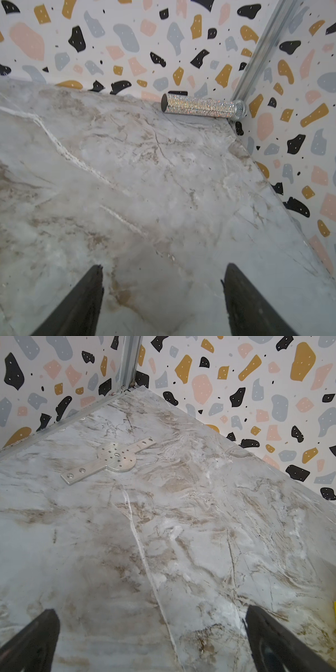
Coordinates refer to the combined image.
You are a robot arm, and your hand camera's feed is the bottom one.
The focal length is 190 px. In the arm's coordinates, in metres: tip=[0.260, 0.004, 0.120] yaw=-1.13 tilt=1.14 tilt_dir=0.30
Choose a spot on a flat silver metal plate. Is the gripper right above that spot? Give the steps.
Flat silver metal plate: at (111, 460)
Going straight down, the gripper lands at: (114, 643)
Error right in the picture ≈ -0.034 m
Error up in the picture ≈ 0.236 m
Picture right, in the arm's axes = (cos(yaw), sin(yaw)) = (cos(-1.13), sin(-1.13)) = (0.427, -0.904)
Picture up, in the arm's axes = (-sin(yaw), cos(yaw)) = (0.904, 0.427)
Move = error right × picture right + error up × picture up = -0.034 × (0.427, -0.904) + 0.236 × (0.904, 0.427) = (0.199, 0.132) m
Goal = tip + move = (0.260, 0.004) + (0.199, 0.132) = (0.459, 0.136) m
Distance to move = √(0.199² + 0.132²) = 0.239 m
Lined up (within 0.02 m)? 0.239 ≥ 0.02, so no
